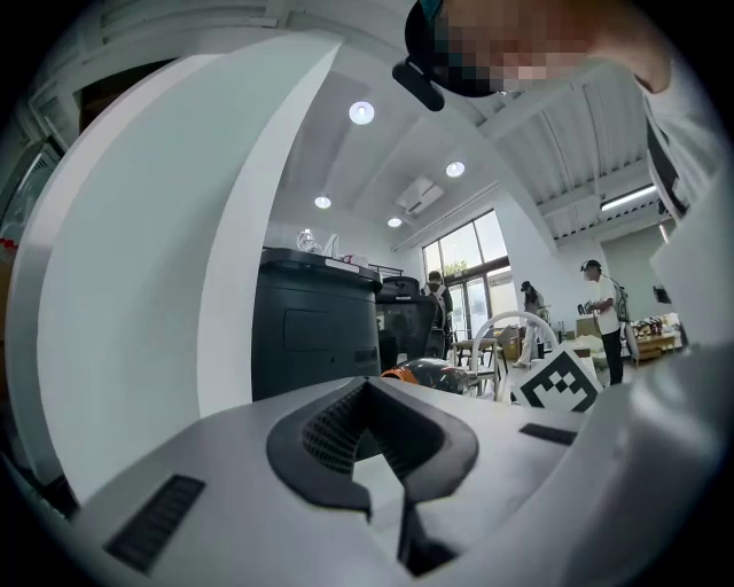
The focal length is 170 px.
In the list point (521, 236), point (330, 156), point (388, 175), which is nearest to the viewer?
point (521, 236)

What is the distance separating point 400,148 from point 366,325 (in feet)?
18.17

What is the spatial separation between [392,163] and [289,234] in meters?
4.39

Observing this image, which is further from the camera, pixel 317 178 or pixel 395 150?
pixel 317 178

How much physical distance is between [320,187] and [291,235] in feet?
6.86

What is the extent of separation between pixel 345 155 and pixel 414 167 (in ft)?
7.14

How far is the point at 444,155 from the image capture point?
13.570ft

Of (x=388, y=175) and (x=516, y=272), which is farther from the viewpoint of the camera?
(x=388, y=175)

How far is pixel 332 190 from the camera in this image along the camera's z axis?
5.81m

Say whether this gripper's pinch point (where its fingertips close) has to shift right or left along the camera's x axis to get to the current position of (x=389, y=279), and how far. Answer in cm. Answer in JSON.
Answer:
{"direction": "right", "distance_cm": 15.1}

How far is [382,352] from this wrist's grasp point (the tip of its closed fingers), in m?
1.10

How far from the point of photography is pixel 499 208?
14.695ft

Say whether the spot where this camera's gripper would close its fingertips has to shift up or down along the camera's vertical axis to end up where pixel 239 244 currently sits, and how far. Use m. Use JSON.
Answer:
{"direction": "up", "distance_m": 0.106}

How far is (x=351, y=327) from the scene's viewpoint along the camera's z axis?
606 mm

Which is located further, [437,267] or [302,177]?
[437,267]

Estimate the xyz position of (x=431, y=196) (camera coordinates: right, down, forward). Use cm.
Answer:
(231.4, -331.2, 538.8)

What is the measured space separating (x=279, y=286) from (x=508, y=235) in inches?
244.37

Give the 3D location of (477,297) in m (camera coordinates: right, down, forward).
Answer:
(3.864, 0.206, 5.363)

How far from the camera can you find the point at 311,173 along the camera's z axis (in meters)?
5.11

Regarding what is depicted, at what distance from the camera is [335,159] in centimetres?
464.6

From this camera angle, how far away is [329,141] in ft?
13.28

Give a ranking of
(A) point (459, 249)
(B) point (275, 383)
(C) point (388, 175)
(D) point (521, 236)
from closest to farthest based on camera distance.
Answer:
(B) point (275, 383) < (D) point (521, 236) < (C) point (388, 175) < (A) point (459, 249)

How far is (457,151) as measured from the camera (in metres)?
3.96

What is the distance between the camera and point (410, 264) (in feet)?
25.72

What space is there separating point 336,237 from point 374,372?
678.6cm

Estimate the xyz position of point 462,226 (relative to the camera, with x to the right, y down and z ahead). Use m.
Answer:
(3.729, -2.499, 5.911)

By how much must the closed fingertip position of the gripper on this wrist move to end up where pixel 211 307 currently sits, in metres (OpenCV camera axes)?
(-0.129, -0.040, 0.001)
